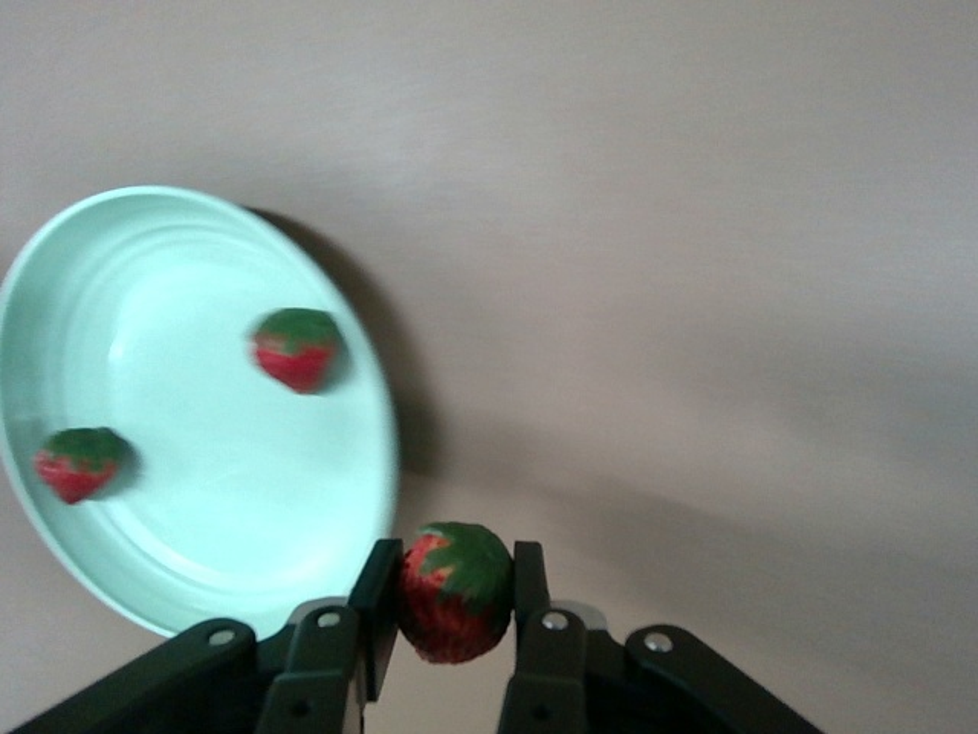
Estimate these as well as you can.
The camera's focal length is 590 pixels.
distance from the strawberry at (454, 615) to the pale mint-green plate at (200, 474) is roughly 191 mm
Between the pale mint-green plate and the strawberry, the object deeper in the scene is the pale mint-green plate.
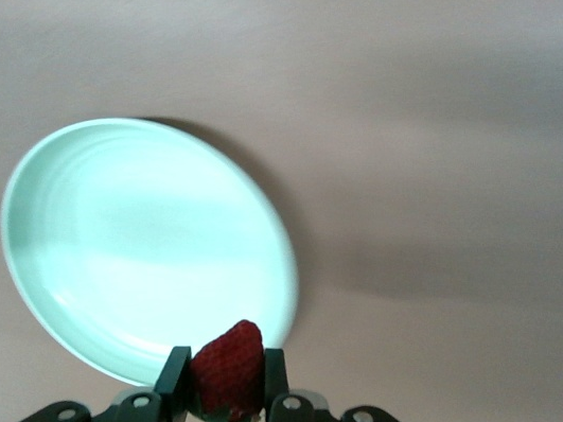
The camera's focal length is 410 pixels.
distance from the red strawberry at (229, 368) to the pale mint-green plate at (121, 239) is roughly 169 mm
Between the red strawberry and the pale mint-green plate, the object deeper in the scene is the pale mint-green plate.
